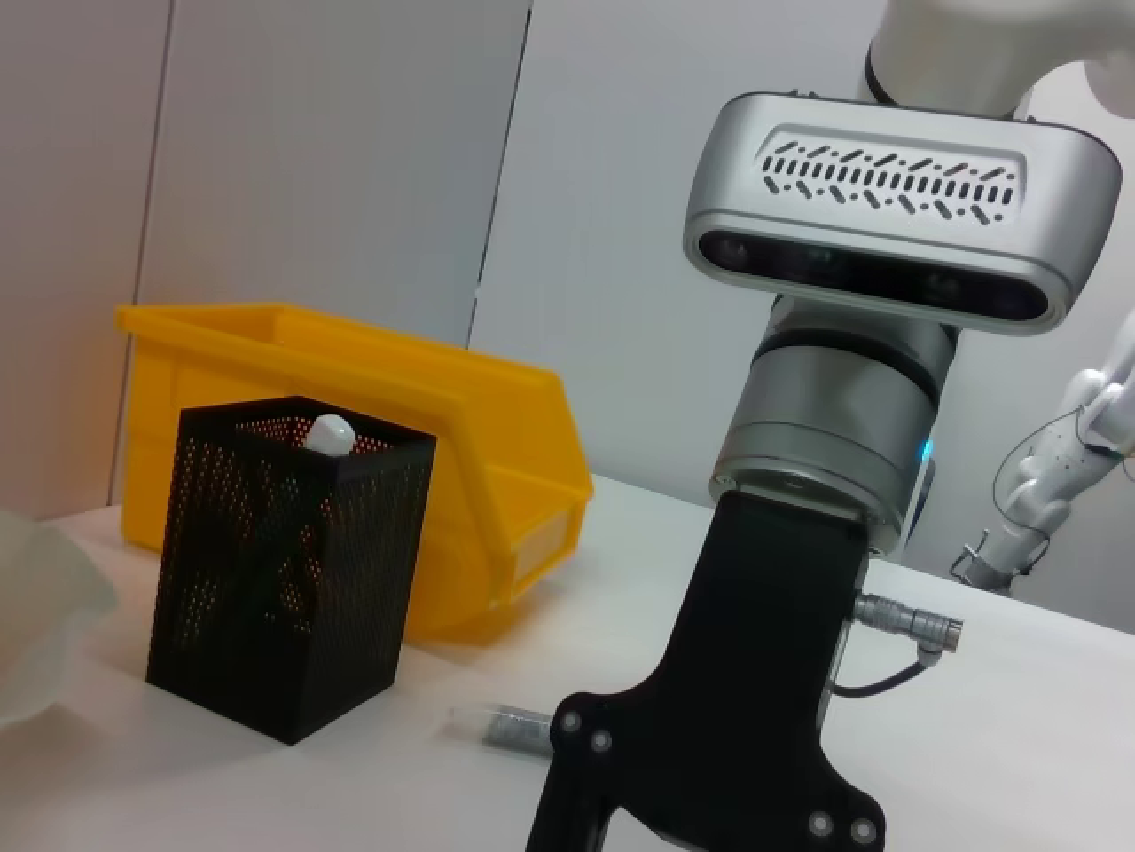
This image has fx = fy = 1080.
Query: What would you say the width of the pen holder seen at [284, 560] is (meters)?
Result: 0.097m
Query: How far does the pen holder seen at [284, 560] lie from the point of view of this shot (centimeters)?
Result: The pen holder seen at [284, 560] sits about 38.8cm away.
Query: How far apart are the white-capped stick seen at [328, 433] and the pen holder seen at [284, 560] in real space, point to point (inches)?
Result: I'd say 2.0in.
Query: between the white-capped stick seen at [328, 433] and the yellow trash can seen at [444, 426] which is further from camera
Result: The more distant is the yellow trash can.
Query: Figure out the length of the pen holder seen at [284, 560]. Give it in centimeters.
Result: Best guess, 13.7cm.
